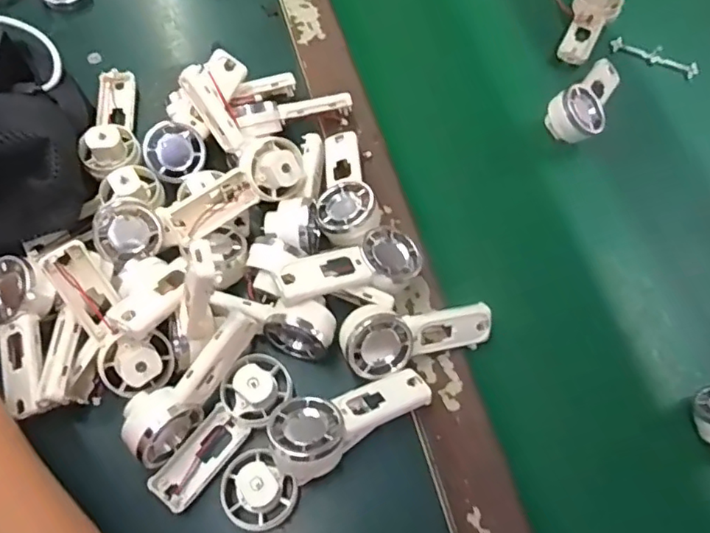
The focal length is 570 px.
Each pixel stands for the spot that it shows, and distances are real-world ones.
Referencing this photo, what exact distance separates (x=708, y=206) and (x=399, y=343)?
0.864ft

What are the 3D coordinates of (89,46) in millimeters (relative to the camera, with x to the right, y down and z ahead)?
(-213, -176, 459)

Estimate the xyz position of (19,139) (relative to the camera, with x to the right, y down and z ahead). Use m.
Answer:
(-0.201, -0.076, 0.343)

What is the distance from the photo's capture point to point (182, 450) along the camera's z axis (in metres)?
0.32

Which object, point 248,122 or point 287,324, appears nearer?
point 287,324

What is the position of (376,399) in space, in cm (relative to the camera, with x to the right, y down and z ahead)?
(1.2, 7.5, 32.2)

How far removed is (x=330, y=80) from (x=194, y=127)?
125 mm

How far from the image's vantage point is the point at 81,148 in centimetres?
39.3

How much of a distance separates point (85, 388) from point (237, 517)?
0.12 metres

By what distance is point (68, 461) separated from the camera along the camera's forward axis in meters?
0.33

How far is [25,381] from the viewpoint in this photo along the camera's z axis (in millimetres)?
324

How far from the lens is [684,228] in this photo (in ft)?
1.36

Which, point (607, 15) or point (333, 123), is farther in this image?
point (607, 15)

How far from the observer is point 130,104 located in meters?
0.43

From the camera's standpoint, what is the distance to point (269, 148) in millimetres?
359

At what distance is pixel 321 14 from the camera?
1.596 ft

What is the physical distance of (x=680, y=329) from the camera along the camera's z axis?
0.40 metres

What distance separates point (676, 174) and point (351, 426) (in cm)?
31.3

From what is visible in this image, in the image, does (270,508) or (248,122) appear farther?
(248,122)

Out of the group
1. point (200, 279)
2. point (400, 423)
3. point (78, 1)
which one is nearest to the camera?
point (200, 279)

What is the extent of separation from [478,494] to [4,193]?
340 millimetres

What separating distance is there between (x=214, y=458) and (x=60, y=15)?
0.39 m

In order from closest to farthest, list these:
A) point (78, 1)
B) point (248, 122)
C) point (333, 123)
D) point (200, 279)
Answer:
point (200, 279), point (248, 122), point (333, 123), point (78, 1)
